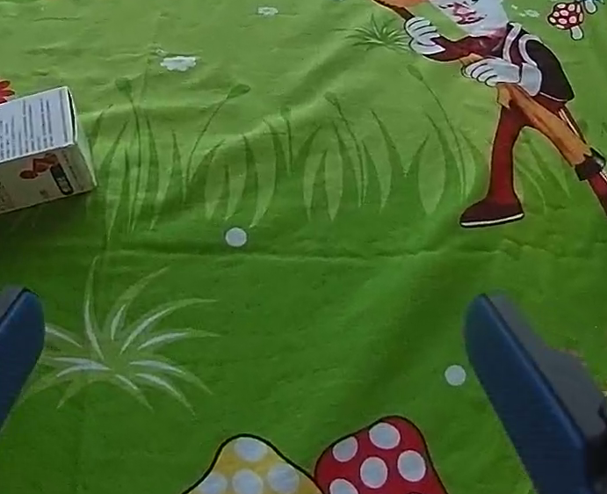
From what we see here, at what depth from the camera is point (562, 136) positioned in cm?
30.2

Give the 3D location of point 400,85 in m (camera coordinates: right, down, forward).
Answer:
(0.059, -0.095, 0.312)

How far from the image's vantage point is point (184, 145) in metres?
0.279

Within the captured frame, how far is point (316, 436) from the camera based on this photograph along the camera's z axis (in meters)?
0.219

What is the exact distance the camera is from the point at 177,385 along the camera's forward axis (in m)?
0.224

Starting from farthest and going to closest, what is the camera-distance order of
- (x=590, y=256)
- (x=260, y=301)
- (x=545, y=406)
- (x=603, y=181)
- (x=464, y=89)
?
1. (x=464, y=89)
2. (x=603, y=181)
3. (x=590, y=256)
4. (x=260, y=301)
5. (x=545, y=406)

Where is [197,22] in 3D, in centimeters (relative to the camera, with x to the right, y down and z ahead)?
(-6.9, -14.6, 32.7)

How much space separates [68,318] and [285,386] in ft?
0.334

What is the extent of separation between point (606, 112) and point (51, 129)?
13.23 inches

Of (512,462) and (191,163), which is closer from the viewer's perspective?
(512,462)

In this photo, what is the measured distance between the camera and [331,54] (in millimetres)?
319

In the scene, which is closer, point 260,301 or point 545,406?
point 545,406

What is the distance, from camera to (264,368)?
23.1cm

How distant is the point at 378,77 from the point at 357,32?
41mm

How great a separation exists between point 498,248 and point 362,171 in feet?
0.269

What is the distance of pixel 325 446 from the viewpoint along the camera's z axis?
0.217 metres

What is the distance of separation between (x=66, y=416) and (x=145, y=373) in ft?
0.134

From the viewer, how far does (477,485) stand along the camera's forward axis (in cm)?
21.1

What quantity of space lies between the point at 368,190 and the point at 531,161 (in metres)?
0.102

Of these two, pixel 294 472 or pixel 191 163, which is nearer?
pixel 294 472

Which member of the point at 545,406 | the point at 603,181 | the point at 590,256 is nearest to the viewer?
the point at 545,406

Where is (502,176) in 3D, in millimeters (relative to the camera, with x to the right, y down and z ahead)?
(111, -36, 285)

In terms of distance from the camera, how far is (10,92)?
290 mm
